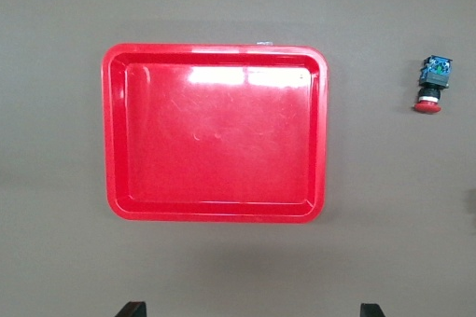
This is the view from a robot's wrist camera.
**Question:** Is the red tray at pixel column 216, row 133's width bigger than 590 millimetres? Return a boolean.
**Answer:** False

**Question:** The red tray at pixel column 216, row 133 — depth? Roughly is fine. Write numbers in words.
**Answer:** Five hundred sixty-two millimetres.

